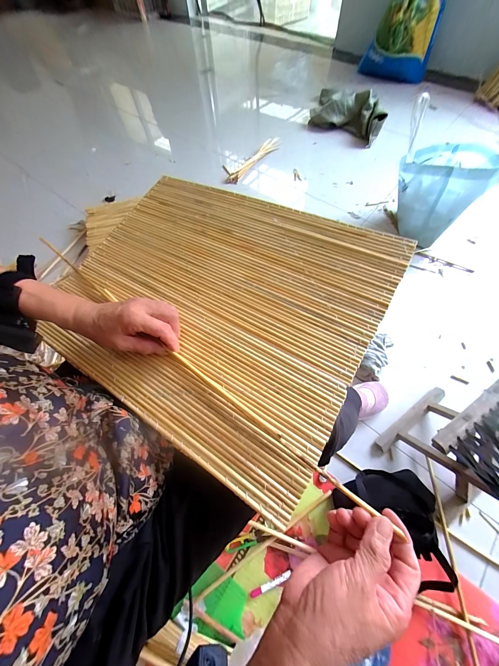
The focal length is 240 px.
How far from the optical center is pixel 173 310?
0.336m

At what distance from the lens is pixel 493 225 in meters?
1.032

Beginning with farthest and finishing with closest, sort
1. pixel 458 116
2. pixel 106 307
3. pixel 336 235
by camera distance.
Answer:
pixel 458 116
pixel 336 235
pixel 106 307

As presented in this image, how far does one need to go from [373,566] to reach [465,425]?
0.419 metres

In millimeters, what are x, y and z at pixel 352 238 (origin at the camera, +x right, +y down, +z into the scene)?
(165, -152, 376)

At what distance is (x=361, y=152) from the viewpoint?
1.369 m

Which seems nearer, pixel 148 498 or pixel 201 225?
pixel 148 498

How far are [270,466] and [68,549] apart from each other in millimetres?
190

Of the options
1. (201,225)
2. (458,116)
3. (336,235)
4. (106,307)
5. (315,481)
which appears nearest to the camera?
(106,307)

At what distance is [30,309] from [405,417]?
2.950ft

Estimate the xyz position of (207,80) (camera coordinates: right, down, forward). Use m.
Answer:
(-0.304, -1.800, 1.682)

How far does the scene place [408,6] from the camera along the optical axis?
1.610 meters

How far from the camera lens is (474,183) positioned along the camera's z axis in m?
0.833

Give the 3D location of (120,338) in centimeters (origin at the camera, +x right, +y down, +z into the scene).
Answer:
(-17.4, 0.7, 31.7)

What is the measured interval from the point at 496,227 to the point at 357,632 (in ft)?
4.858

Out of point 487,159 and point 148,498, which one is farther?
point 487,159

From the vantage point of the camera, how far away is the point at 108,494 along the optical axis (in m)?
0.255

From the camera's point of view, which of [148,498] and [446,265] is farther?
[446,265]

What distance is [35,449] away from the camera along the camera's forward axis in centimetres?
18.7

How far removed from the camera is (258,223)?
0.427 meters

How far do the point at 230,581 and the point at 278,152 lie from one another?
5.847 feet

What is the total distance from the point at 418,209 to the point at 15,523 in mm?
1314

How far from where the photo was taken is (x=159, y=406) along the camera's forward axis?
327 mm
